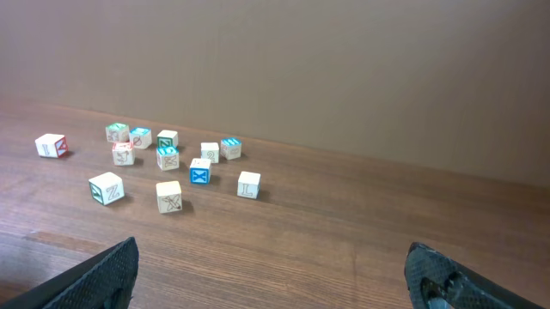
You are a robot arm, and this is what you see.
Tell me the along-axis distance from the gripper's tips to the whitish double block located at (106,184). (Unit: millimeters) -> About 247 mm.
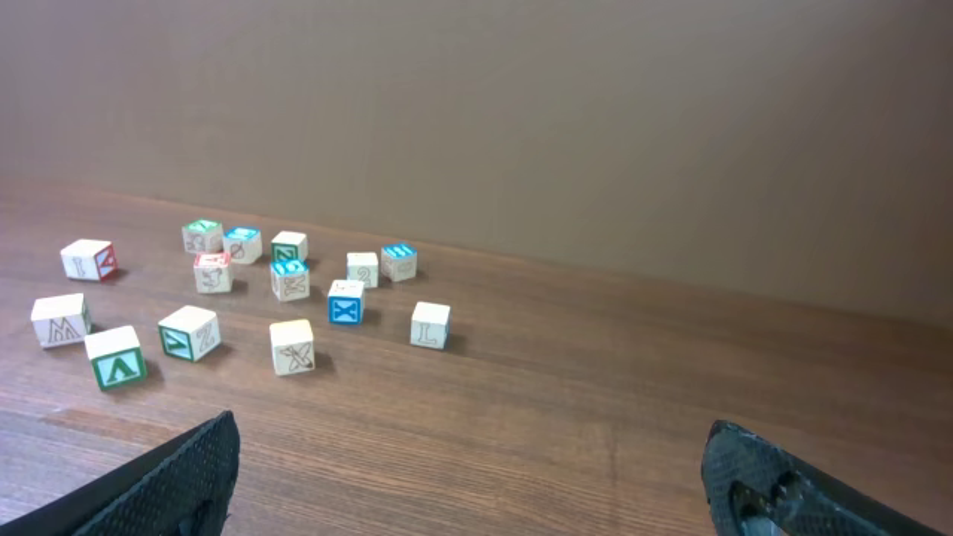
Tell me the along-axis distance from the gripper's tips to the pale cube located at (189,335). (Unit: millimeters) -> About 240 mm.
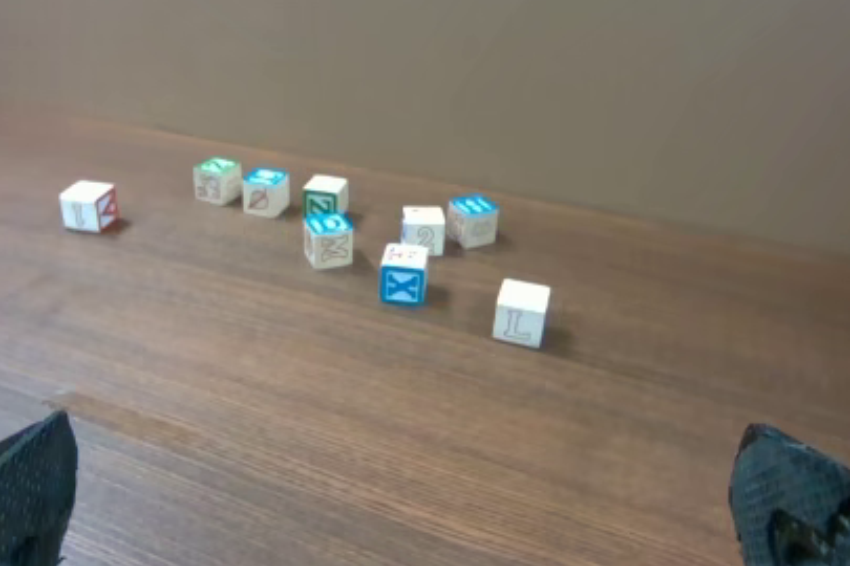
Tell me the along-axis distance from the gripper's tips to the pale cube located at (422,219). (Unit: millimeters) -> About 400 mm.
